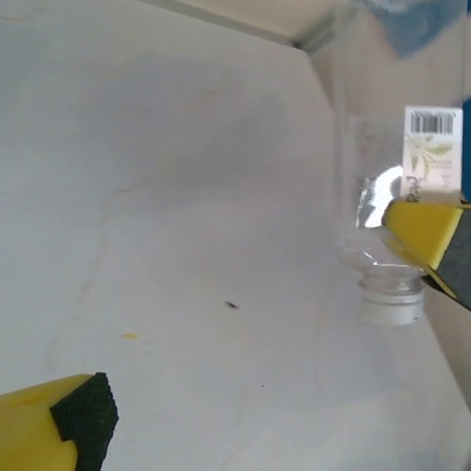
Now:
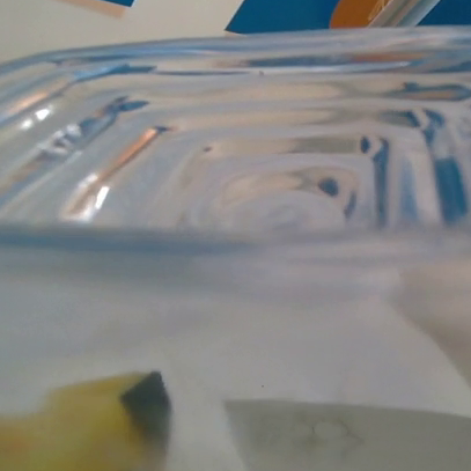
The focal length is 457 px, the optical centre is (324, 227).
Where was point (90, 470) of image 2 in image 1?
on the gripper
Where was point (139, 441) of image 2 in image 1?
on the gripper
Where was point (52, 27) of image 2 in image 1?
out of view
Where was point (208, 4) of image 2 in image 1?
out of view
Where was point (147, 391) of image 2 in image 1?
on the gripper
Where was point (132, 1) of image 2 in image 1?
out of view
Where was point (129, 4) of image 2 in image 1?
out of view
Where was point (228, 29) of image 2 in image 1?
out of view
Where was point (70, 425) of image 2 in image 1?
on the gripper
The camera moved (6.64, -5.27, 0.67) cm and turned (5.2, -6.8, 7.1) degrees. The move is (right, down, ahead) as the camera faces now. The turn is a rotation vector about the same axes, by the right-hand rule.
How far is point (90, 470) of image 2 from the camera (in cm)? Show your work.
Match in image 1: it moves with the camera, so can't triangulate
Depth ≈ 7.2 cm
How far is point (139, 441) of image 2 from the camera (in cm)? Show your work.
Match in image 1: it moves with the camera, so can't triangulate
Depth ≈ 8.8 cm
